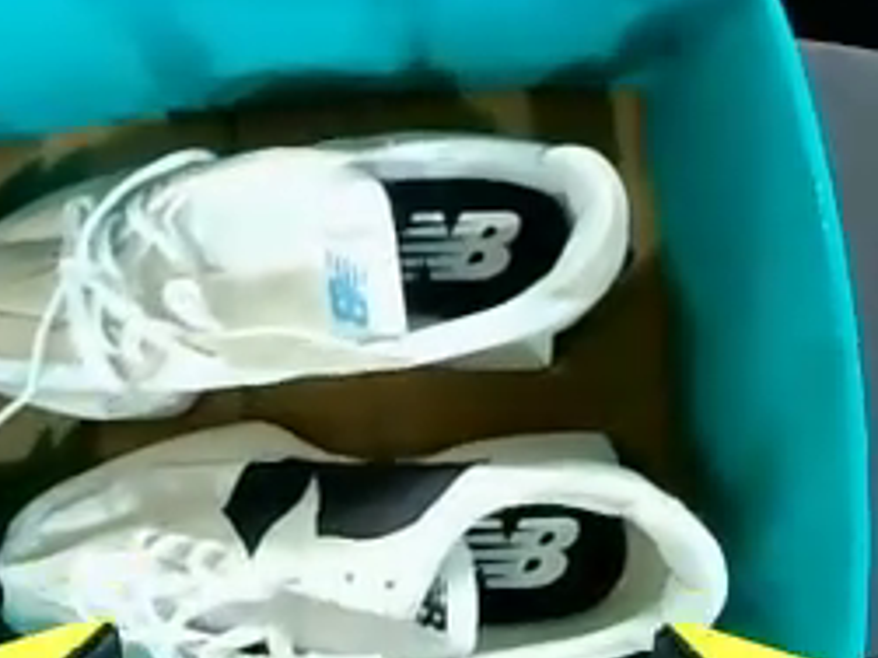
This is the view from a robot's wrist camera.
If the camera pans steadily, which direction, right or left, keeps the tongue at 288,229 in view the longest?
left

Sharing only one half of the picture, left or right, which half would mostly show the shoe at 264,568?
left

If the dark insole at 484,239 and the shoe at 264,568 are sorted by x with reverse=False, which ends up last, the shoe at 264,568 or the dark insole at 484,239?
the dark insole

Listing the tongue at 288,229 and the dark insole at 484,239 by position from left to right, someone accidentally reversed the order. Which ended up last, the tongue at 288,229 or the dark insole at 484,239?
the tongue

